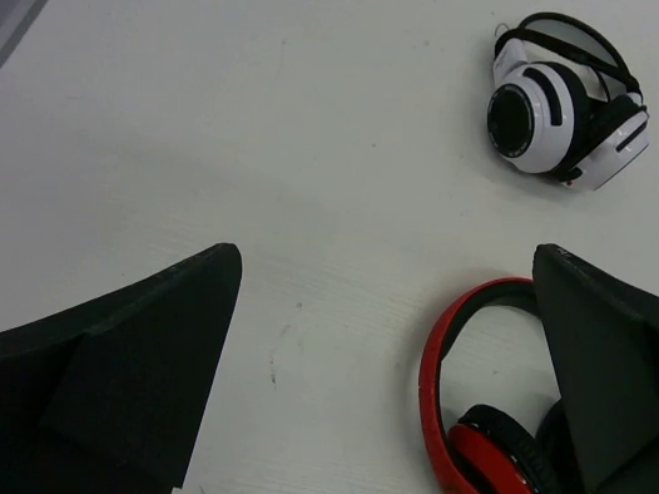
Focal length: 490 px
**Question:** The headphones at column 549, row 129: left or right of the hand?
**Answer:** right

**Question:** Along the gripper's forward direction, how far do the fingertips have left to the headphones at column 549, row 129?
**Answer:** 21.2 cm

